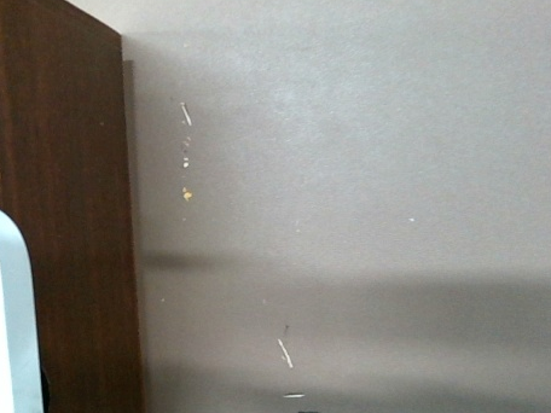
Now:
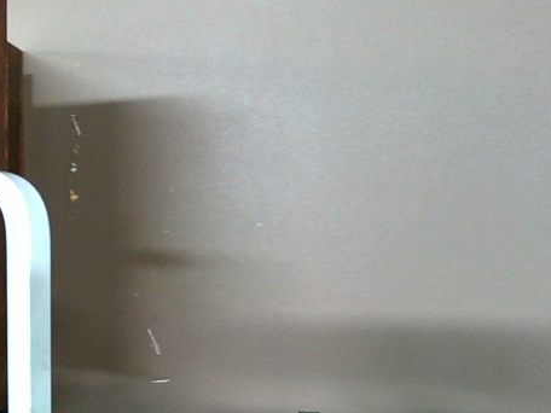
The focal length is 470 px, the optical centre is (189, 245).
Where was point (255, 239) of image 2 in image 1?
[408, 237]
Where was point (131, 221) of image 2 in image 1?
[255, 220]
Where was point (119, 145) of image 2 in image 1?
[237, 134]
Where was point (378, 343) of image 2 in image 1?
out of view
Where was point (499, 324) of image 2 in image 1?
out of view
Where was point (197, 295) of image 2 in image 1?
[337, 301]
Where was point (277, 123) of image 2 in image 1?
[434, 98]
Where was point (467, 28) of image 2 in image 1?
out of view
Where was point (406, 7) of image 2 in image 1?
out of view
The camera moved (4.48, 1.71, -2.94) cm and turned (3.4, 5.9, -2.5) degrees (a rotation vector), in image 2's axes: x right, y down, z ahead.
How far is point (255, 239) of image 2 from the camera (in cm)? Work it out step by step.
In image 1: (408, 237)
Lens distortion: small
Corrected for the turn = (408, 237) rotated by (-3.4, -5.9, 2.5) degrees = (351, 273)
Shift in x = 351 - 255 = 96 px
Pixels from centre = 351 - 189 = 162 px
Depth = (focal length * move right - pixels from centre * move ahead) / shift = (470 * 4.48 - 162 * (-2.94)) / 96 = (2105.6 - (-476.28)) / 96 = 2581.88 / 96 = 26.9 cm
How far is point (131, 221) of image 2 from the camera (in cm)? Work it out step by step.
In image 1: (255, 220)
Lens distortion: small
Corrected for the turn = (255, 220) rotated by (-3.4, -5.9, 2.5) degrees = (207, 250)
Shift in x = 207 - 131 = 76 px
Pixels from centre = 207 - 189 = 18 px
Depth = (focal length * move right - pixels from centre * move ahead) / shift = (470 * 4.48 - 18 * (-2.94)) / 76 = (2105.6 - (-52.92)) / 76 = 2158.52 / 76 = 28.4 cm
